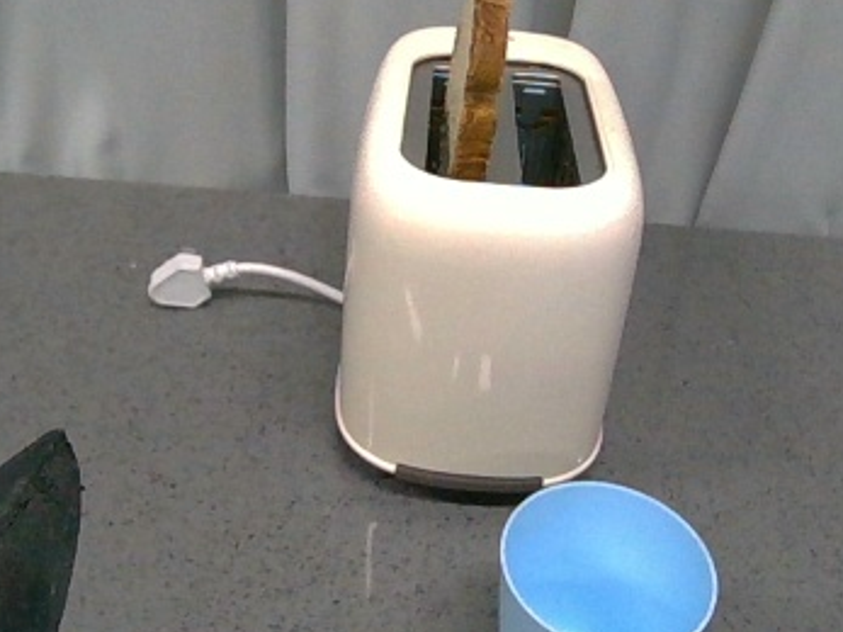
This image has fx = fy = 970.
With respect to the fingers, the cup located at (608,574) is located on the right.
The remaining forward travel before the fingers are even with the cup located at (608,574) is 7.9 in.
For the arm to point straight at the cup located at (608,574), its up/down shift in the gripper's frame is 8.9 in down.
